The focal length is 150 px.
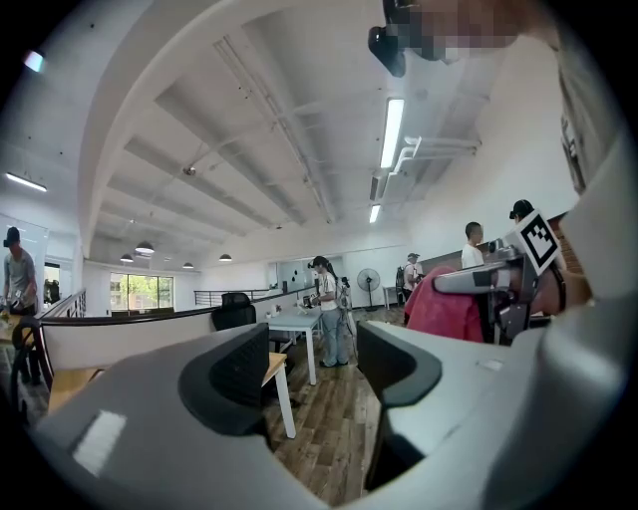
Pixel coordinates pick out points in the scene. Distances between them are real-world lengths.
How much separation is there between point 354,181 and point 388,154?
1724 millimetres

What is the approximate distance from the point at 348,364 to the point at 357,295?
3741mm

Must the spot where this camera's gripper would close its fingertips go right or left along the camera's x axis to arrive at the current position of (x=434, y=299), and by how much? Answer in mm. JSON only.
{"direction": "right", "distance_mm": 162}

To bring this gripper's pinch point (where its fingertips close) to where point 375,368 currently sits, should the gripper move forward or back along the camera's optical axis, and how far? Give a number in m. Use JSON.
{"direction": "back", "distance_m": 0.042}

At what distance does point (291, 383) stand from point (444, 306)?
203.7 cm

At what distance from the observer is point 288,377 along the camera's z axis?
161.8cm

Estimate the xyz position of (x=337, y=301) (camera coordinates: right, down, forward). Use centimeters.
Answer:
(28.9, 62.1, 185.7)

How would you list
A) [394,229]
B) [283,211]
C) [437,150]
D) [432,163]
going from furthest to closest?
[394,229], [283,211], [432,163], [437,150]

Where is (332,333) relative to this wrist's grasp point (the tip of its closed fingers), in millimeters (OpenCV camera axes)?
(223, 998, 1709)

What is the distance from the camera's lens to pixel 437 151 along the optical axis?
6.030 ft

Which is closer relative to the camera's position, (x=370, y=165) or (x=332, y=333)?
(x=332, y=333)

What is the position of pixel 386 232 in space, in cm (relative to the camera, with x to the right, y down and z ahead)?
(276.3, -78.7, 546.5)

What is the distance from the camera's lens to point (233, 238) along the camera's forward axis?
639.2 cm

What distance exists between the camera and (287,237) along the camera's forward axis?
239.16 inches

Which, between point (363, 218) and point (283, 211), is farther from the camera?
point (363, 218)

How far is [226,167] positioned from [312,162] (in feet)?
6.361

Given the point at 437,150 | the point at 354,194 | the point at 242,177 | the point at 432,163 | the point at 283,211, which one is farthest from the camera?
the point at 283,211

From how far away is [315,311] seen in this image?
84.77 inches

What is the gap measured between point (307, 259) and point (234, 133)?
4.671 m

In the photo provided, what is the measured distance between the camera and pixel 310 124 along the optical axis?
1.957 metres

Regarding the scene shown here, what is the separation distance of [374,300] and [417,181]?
4126 mm

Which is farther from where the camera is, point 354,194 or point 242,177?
point 354,194

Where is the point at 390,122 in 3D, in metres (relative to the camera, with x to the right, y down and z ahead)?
(0.900, -1.566, 1.343)

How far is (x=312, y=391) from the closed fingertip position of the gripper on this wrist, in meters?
1.888

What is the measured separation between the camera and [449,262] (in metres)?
3.046

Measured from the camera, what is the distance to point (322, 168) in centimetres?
306.8

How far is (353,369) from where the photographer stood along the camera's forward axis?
1683 millimetres
